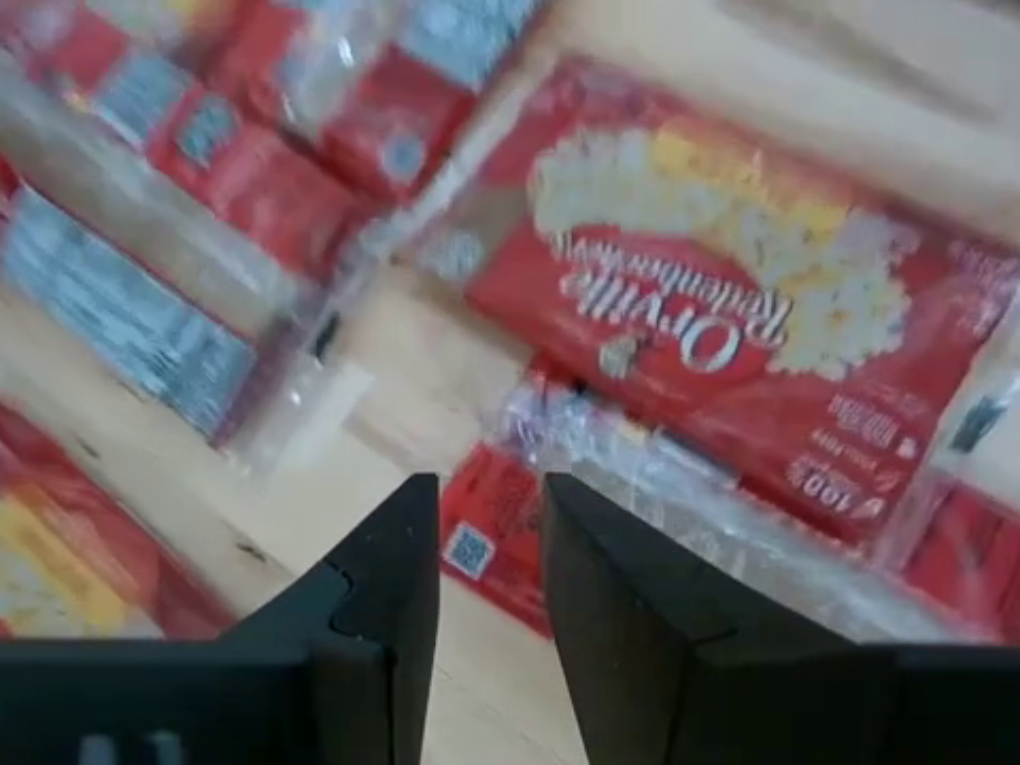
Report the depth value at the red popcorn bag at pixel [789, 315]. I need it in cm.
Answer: About 19.3cm.
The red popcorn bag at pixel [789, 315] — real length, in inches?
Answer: close to 7.0in
